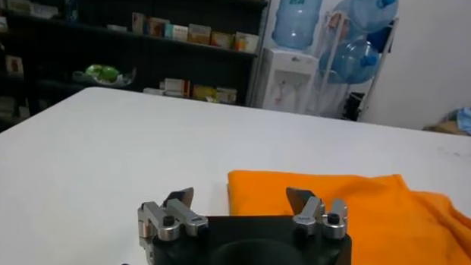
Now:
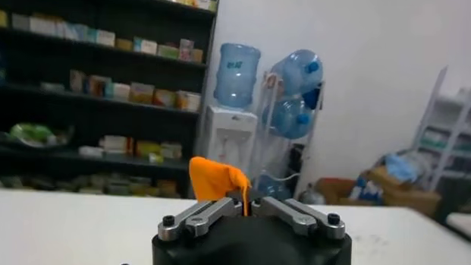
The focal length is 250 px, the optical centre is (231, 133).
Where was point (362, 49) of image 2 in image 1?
out of view
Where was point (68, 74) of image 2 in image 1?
[130, 17]
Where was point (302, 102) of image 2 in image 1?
[368, 43]
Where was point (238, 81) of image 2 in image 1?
[300, 19]
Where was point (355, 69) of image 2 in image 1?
[434, 7]
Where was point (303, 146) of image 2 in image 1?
[362, 95]
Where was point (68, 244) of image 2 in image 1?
[182, 125]
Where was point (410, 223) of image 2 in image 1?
out of view
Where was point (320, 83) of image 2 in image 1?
[392, 21]
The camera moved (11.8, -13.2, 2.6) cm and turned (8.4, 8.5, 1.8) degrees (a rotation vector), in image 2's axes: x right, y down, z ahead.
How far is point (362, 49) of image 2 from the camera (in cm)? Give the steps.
Same point in image 1: out of view, so can't triangulate
Estimated depth: about 202.7 cm
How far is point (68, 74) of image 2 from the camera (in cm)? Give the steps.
Same point in image 1: (130, 17)
Lens distortion: small
Without the rotation = (130, 17) rotated by (-8.4, -8.5, -1.8) degrees = (88, 56)
Parallax in x = 88 - 68 = 20 px
Pixels from centre = 88 - 231 = -143 px
Depth = (focal length * move right - pixels from centre * move ahead) / parallax = (250 * 11.8 - (-143) * 2.6) / 20 = (2950 - (-371.8)) / 20 = 3321.8 / 20 = 166.1 cm
